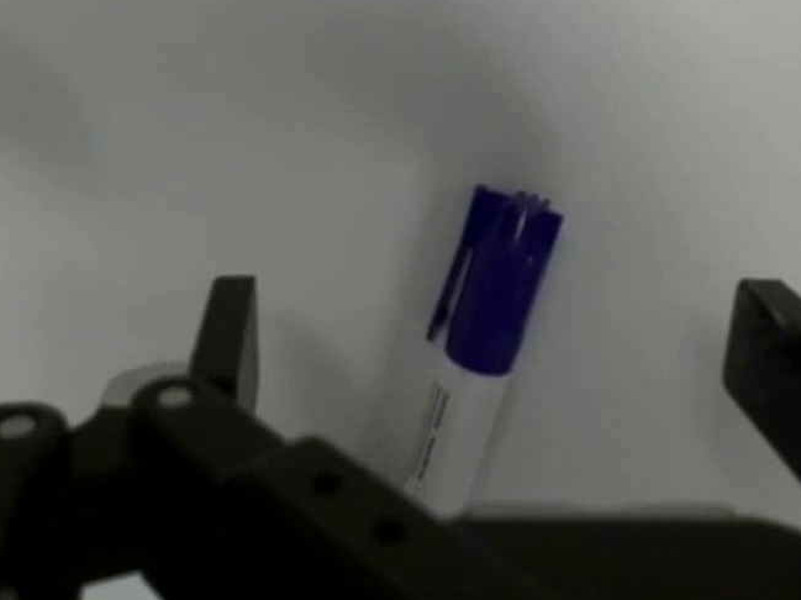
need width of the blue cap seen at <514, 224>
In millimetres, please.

The span of the blue cap seen at <514, 224> from edge to edge is 19 millimetres.

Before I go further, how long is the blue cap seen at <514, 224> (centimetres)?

Judging from the image, the blue cap seen at <514, 224> is about 3.9 centimetres long.

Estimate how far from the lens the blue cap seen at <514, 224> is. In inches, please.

The blue cap seen at <514, 224> appears at a camera distance of 7.2 inches.

